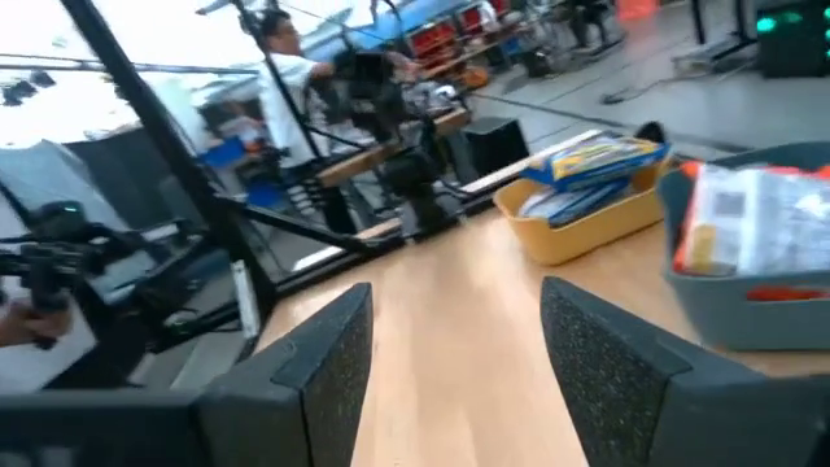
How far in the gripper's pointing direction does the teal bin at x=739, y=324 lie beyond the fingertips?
around 16.5 centimetres
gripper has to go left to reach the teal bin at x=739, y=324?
no
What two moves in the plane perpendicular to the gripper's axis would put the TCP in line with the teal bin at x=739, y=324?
22.7 centimetres right and 11.4 centimetres down
